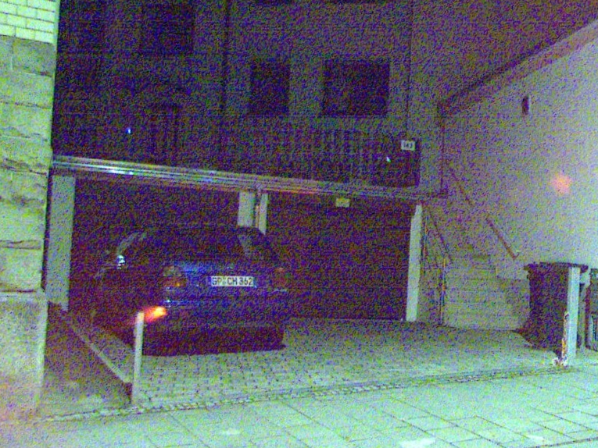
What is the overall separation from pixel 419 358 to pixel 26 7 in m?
4.82

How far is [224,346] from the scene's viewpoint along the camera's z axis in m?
8.67

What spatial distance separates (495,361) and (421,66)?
422 inches

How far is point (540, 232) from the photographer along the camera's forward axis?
36.8 ft

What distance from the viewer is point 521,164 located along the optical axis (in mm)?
12083

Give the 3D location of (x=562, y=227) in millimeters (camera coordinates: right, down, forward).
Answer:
(3711, 47, 10474)

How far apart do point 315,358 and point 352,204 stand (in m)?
5.56

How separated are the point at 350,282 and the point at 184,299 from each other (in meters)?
5.78

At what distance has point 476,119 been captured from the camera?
14.3 metres

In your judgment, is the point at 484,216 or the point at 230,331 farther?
the point at 484,216

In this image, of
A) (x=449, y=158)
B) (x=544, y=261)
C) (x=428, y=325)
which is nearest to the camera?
(x=544, y=261)

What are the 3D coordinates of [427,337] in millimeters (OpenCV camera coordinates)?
(1671, 1404, 9755)

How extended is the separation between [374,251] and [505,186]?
2540 mm

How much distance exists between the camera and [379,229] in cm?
1356

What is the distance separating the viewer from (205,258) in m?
8.22

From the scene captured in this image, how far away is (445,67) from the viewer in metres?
17.2

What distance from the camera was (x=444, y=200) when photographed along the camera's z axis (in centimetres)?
1590

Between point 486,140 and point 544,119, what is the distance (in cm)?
239

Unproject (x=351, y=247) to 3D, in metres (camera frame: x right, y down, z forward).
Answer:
(0.94, 0.40, 13.47)

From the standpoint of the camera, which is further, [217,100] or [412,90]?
[217,100]

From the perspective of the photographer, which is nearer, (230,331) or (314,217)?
(230,331)

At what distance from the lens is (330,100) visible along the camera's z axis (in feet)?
65.2

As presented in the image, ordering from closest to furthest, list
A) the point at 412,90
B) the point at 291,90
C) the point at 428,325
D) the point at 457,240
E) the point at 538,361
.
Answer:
1. the point at 538,361
2. the point at 428,325
3. the point at 457,240
4. the point at 412,90
5. the point at 291,90
